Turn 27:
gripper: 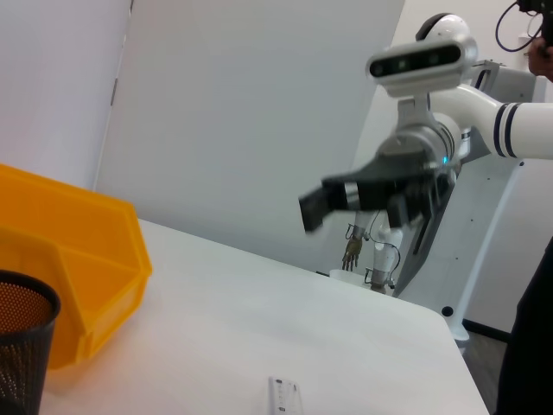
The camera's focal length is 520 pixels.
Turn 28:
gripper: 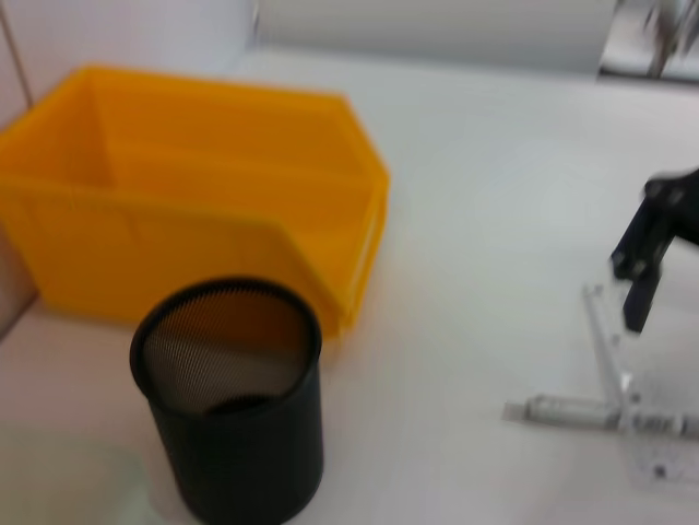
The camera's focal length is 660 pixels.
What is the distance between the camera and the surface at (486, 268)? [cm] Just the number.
48.3

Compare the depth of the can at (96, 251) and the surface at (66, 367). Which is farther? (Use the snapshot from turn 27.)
can at (96, 251)

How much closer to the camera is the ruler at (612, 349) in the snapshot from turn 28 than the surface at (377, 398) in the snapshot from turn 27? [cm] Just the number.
11.1

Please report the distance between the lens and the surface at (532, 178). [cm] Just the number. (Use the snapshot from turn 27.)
278.6

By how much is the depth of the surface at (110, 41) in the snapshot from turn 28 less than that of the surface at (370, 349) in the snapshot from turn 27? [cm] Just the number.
11.9

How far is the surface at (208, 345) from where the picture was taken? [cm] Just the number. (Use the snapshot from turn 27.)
53.6

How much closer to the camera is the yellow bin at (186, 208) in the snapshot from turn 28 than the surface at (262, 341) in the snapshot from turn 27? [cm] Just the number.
23.7

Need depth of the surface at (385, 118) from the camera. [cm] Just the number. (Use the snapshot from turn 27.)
266.2

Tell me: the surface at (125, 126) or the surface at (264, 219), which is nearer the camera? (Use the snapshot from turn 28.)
surface at (264, 219)

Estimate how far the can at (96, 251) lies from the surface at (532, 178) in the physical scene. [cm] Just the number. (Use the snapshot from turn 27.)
275.4

